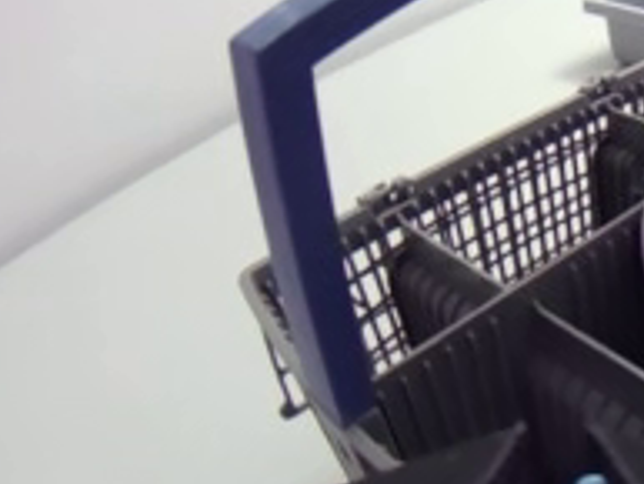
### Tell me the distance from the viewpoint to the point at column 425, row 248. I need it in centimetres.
23.7

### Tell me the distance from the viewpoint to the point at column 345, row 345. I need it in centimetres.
16.1

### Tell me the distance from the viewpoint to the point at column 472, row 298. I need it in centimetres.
22.2

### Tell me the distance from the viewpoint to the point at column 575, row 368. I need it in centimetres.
18.3

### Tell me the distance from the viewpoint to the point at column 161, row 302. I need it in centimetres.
47.3

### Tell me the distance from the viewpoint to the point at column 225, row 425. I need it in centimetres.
36.2

